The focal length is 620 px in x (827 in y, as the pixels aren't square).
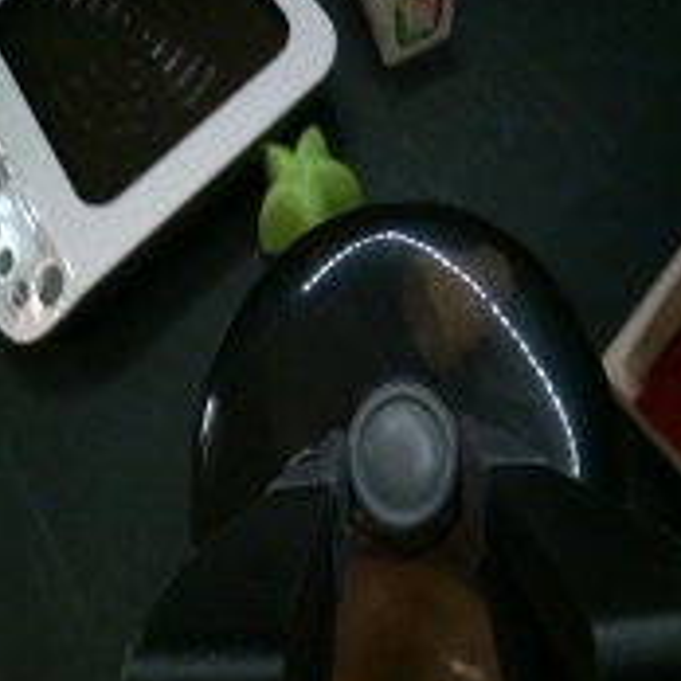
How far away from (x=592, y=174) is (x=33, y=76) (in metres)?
0.256

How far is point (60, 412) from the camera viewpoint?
282 millimetres

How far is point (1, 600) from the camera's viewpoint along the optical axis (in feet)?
0.850

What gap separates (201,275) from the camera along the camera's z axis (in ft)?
0.963

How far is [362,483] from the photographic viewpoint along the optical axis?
0.416 ft

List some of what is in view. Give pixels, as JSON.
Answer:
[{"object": "dark round pot lid", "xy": [401, 346]}]

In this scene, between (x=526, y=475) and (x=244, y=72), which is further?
(x=244, y=72)

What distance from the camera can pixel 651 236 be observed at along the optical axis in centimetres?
27.3

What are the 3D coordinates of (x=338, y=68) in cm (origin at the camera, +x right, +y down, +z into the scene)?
(-0.1, -10.3, 31.8)

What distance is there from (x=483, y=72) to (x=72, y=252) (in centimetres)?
20.2

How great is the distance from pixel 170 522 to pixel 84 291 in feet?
0.260

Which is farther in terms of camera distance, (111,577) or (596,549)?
(111,577)

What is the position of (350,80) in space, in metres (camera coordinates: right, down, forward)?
(0.005, -0.098, 0.315)

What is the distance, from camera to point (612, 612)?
0.233 ft

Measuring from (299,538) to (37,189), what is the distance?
0.221m

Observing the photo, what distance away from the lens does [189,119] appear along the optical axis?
0.268 m

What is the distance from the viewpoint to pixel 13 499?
0.272 m

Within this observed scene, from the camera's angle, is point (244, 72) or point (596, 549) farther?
point (244, 72)
